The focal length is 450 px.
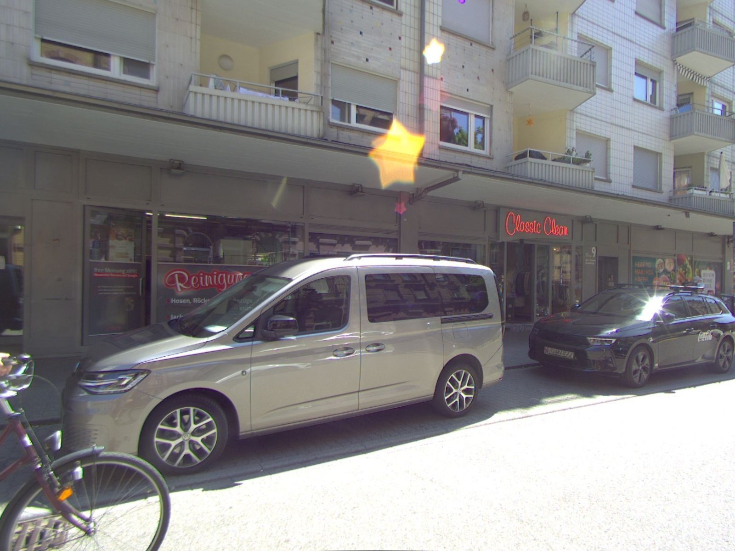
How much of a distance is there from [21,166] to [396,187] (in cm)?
708

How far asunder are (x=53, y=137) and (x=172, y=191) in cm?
189

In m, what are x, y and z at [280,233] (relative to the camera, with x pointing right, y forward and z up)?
(-3.78, 19.79, 1.74)

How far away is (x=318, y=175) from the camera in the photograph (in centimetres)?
962

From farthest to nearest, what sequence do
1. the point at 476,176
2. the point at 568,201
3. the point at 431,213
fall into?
the point at 568,201 > the point at 431,213 > the point at 476,176

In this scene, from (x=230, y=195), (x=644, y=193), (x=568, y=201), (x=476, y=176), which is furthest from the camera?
(x=644, y=193)

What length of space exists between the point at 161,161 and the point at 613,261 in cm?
1433

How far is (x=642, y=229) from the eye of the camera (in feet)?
52.5

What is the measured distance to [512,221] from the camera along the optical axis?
41.2 ft

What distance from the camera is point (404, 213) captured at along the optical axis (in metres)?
11.0

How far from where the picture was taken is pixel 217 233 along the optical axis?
15099 mm

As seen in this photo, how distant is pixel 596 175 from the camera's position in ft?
40.3

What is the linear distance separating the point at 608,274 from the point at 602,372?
9.30m

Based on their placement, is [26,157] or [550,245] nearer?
[26,157]

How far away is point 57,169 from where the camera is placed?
301 inches

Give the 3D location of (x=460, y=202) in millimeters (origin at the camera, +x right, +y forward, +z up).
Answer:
(2443, 11829, 1832)

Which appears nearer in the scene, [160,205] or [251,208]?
[160,205]

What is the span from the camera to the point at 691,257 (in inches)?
690

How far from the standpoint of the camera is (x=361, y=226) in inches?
409

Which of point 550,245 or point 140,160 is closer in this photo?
point 140,160

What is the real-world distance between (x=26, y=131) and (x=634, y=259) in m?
17.0

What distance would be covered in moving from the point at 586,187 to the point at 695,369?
4.83m

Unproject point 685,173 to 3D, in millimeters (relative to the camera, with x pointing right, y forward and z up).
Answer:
(12757, 17878, 3949)
